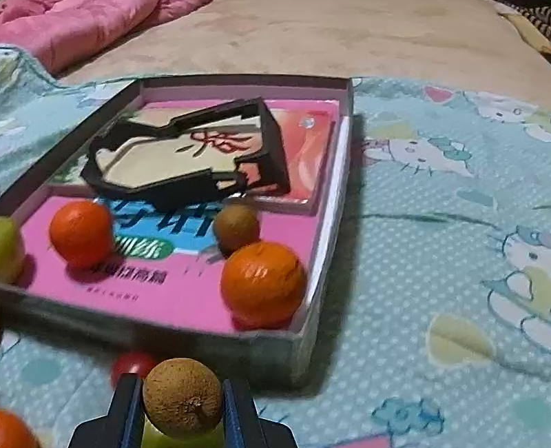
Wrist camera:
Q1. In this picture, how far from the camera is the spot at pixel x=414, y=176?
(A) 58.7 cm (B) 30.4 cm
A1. (B)

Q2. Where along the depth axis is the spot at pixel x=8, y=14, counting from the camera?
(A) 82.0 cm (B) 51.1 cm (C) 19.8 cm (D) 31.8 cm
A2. (A)

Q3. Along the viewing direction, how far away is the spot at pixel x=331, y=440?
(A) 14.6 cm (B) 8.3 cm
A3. (A)

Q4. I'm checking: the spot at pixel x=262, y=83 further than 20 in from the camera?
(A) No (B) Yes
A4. (A)

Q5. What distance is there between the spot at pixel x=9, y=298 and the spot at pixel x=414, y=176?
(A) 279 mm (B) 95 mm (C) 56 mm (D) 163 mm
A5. (A)

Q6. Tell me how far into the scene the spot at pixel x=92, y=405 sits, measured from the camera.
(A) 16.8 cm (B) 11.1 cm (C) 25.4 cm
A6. (A)

